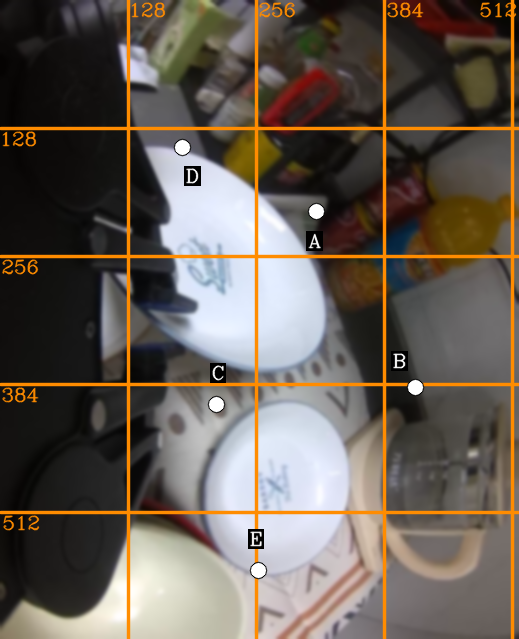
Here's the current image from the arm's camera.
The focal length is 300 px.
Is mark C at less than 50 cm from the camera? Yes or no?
Yes
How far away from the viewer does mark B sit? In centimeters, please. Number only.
42.1
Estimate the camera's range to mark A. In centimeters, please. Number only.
36.8
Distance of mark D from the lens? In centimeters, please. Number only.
34.6
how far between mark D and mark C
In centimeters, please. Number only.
33.5
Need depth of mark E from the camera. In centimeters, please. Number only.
20.3
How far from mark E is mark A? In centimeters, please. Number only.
41.6
